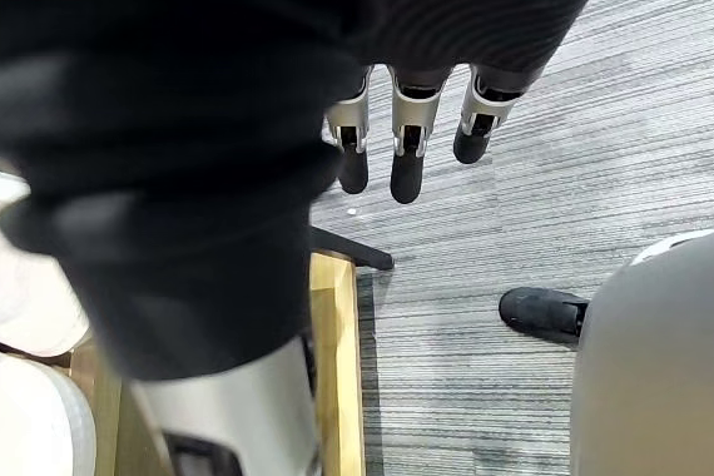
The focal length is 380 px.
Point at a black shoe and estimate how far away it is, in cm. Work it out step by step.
Pixel: (549, 315)
Endpoints: (536, 337), (547, 288)
Span in the image = √((547 - 536)² + (337 - 288)²) = 50 px
Real span ≈ 6.8 cm
Distance = focal length · real span / span in the image = 380 · 6.8 / 50 = 51.7 cm
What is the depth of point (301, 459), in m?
0.067
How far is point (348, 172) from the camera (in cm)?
15.3
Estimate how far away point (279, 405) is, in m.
0.061
